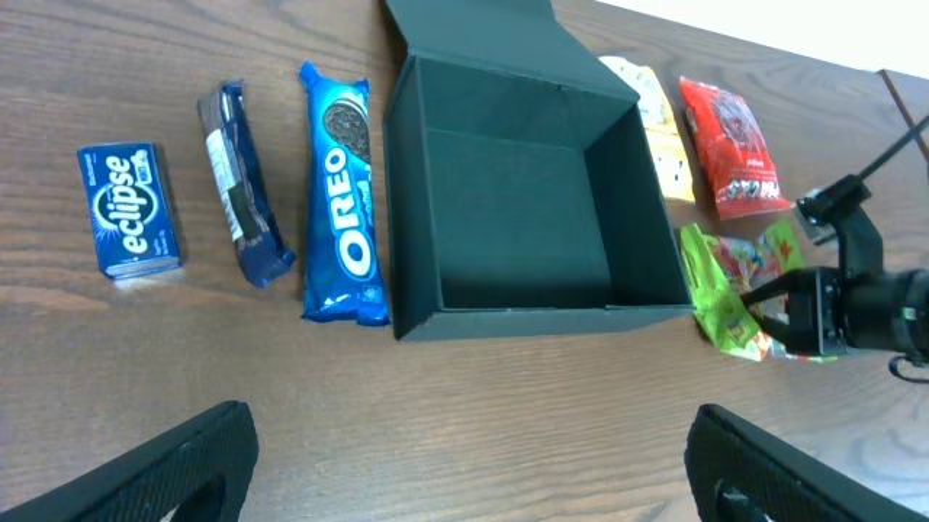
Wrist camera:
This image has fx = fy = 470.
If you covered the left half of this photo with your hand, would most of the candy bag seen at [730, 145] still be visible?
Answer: Yes.
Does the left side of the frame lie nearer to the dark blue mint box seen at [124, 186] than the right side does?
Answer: Yes.
